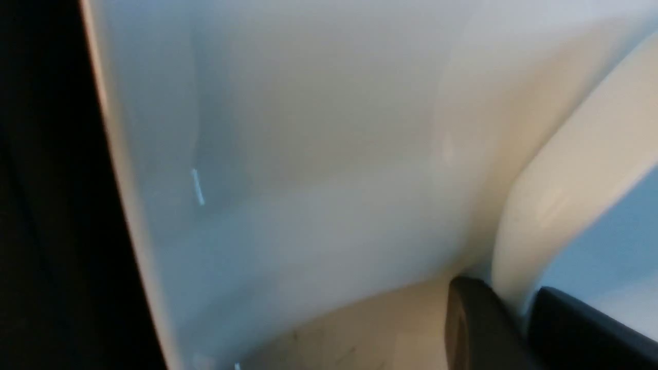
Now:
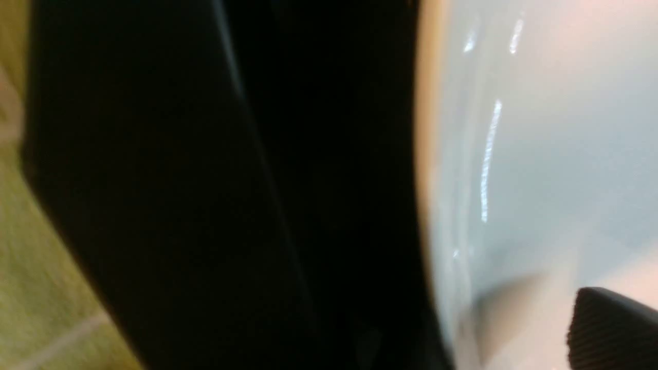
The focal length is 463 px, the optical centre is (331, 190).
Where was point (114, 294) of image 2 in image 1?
out of view
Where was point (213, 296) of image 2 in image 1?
out of view
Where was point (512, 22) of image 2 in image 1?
out of view
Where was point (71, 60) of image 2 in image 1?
out of view
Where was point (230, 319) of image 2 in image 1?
out of view
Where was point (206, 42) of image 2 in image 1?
out of view
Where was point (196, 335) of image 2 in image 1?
out of view
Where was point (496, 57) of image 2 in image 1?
out of view
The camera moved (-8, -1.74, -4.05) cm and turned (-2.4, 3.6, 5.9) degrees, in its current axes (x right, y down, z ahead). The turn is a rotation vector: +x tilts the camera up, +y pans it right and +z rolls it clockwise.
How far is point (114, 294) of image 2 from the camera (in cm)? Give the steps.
Match in image 1: out of view, so can't triangulate
Depth ≈ 9.1 cm
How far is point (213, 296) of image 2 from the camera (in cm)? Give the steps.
Match in image 1: out of view, so can't triangulate
Depth ≈ 9.9 cm
